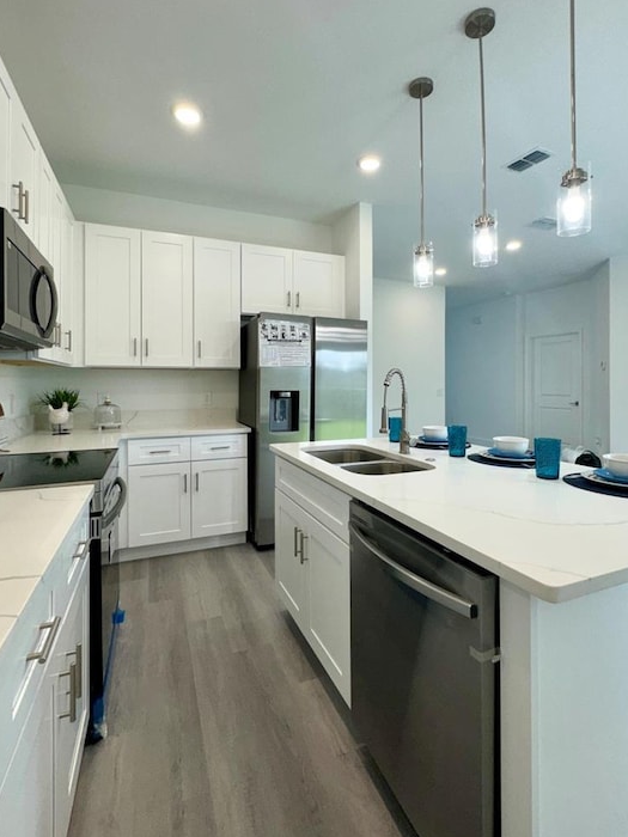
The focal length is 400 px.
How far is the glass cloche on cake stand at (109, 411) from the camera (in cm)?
306.2
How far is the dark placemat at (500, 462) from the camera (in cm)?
166.7
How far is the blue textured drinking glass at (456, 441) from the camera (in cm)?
188.7
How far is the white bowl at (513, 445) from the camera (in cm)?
177.0
